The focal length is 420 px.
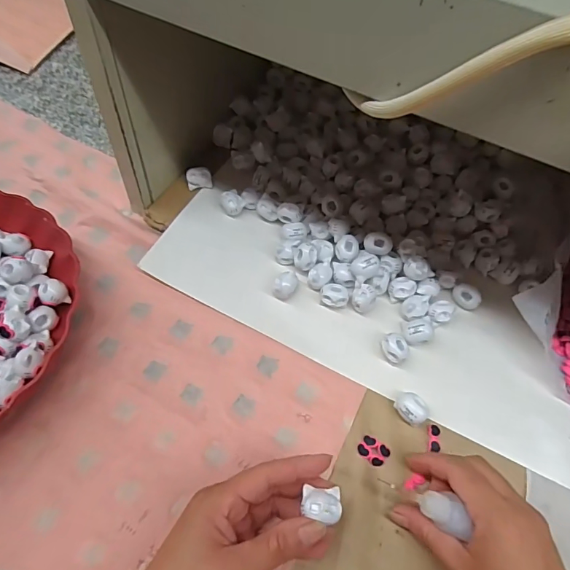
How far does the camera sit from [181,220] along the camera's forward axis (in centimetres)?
42.4

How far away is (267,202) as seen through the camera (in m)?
0.419

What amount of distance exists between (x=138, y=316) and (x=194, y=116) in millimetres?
205

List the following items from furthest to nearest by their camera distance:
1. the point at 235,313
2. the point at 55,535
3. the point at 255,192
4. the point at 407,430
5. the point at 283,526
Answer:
the point at 255,192 → the point at 235,313 → the point at 407,430 → the point at 55,535 → the point at 283,526

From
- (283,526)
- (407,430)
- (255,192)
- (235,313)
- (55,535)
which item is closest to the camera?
(283,526)

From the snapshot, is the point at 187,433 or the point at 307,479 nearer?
the point at 307,479

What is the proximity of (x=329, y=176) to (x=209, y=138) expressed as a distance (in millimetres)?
140

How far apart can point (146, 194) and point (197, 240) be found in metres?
0.068

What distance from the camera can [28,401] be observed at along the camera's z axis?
332 millimetres

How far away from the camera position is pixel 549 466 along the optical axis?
0.337 metres

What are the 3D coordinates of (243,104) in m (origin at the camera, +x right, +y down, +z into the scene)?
(-0.048, -0.209, 0.489)

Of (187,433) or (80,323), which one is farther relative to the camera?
(80,323)

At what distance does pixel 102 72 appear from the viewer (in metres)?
0.301

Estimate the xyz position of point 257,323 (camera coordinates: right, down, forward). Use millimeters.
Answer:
(-25, 35, 385)

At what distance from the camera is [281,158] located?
18.10 inches

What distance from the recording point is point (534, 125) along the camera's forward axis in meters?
0.199

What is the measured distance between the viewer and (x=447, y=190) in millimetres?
459

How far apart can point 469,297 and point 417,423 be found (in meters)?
0.127

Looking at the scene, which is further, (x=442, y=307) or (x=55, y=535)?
(x=442, y=307)

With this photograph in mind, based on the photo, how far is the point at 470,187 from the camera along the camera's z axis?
457 millimetres

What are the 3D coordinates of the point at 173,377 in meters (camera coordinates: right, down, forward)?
(-0.094, 0.078, 0.357)

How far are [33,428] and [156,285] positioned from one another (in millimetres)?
148

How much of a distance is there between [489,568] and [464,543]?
1.8 cm
